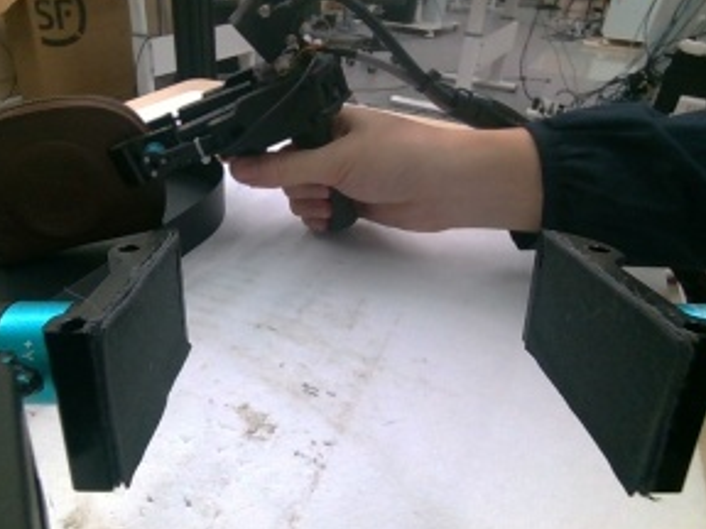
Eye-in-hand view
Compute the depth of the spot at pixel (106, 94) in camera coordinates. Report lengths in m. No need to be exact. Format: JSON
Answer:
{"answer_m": 2.43}
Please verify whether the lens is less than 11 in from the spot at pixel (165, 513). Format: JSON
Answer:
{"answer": true}
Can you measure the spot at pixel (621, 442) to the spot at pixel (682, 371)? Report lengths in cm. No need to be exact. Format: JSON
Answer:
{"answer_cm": 2}
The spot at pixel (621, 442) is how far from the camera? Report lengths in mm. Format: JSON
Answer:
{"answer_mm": 84}
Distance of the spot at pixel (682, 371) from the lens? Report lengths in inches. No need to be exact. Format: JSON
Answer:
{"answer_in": 3}
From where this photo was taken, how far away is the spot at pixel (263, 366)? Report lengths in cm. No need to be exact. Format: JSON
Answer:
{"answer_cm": 26}
